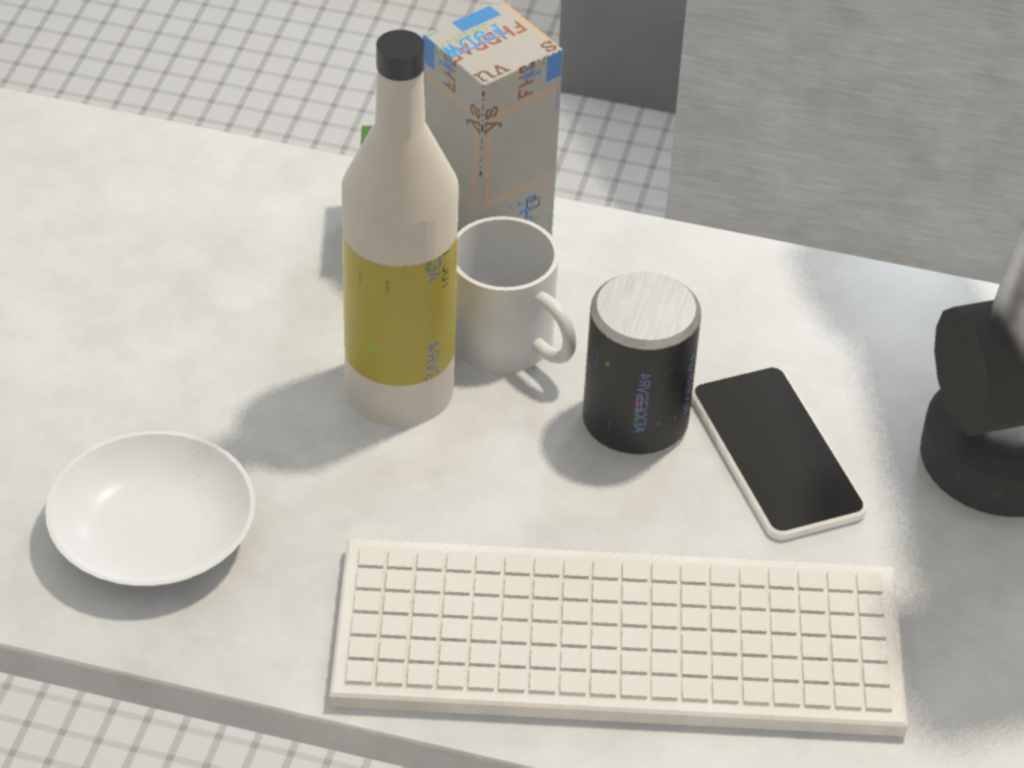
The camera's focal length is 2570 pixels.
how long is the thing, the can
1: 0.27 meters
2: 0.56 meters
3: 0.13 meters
3
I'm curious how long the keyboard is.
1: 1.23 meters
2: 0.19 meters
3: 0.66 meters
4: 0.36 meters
4
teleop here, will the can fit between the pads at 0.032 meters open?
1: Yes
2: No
2
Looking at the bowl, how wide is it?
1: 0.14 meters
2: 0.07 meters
1
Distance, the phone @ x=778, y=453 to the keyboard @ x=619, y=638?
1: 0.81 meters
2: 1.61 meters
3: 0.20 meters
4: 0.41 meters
3
